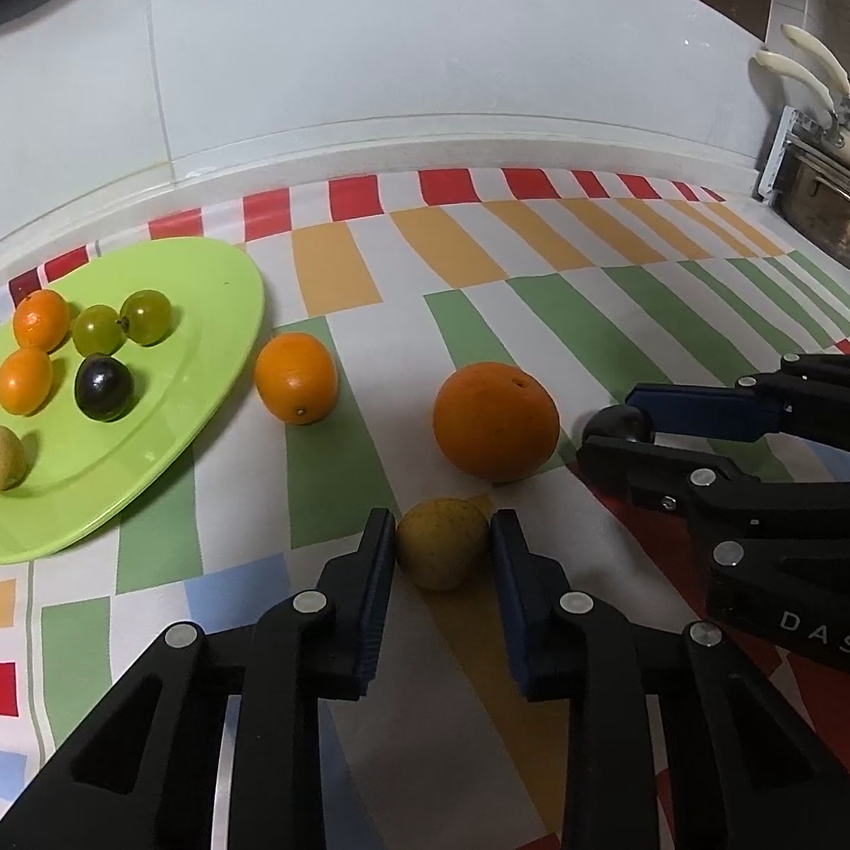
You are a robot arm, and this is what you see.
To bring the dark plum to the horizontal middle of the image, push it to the left.
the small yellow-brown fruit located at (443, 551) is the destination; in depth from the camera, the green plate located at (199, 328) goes closer
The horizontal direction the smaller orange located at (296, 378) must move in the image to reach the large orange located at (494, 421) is right.
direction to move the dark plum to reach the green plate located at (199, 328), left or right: left
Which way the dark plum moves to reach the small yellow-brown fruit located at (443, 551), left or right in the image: left.
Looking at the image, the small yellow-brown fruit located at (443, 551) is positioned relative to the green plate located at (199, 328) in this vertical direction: down.
